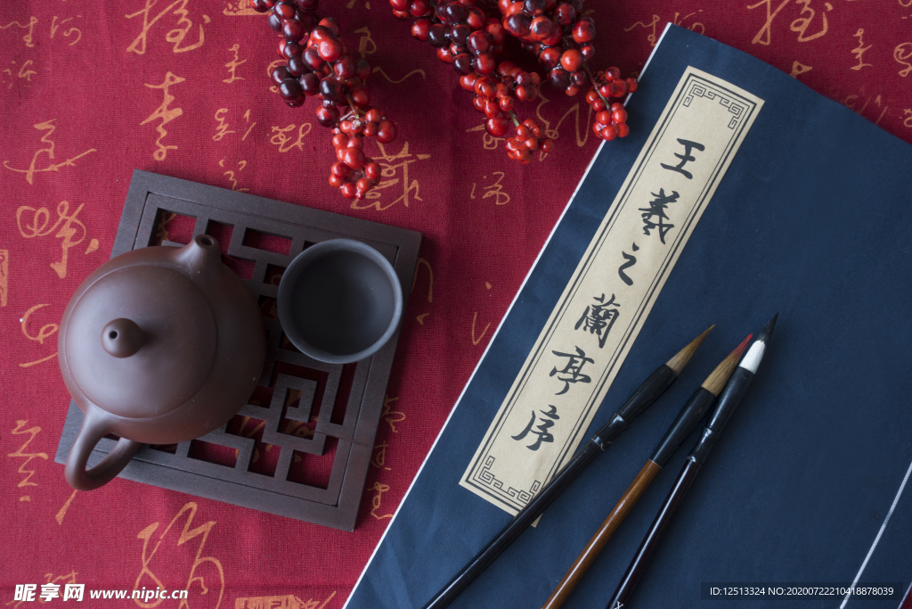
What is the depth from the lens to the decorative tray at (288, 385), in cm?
36.4
